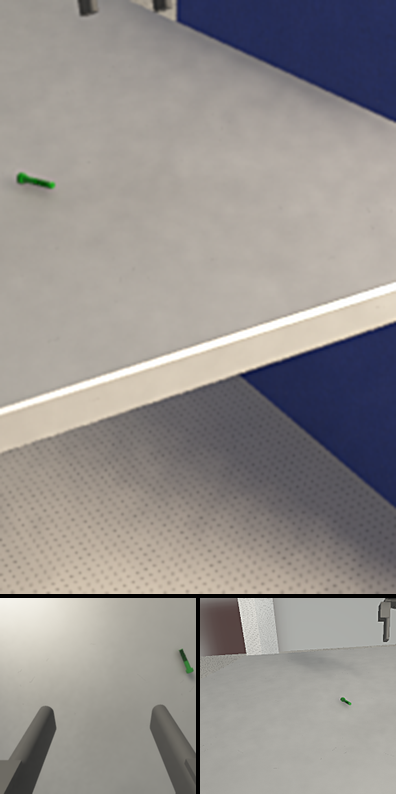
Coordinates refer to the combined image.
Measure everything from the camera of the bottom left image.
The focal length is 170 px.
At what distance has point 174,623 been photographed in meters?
0.23

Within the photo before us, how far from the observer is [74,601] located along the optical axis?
0.702ft

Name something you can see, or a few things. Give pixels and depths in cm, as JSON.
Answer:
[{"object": "bolt", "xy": [186, 662], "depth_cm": 22.3}]

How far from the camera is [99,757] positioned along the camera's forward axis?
0.23 m

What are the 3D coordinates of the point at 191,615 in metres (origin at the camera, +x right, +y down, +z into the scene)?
(0.126, -0.109, 0.227)

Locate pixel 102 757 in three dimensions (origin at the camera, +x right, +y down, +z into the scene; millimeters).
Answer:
(7, 83, 229)

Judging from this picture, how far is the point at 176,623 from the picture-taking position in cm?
22.6

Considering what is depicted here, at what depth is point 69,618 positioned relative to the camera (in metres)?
0.21

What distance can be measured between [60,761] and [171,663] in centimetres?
19.8

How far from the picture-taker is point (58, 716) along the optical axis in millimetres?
221

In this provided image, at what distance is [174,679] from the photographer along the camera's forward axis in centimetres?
23.1

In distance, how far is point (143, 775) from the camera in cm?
23.5

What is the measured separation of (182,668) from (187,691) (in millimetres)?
32

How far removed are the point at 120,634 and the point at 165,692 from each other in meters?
0.10

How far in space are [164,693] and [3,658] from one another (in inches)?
8.31
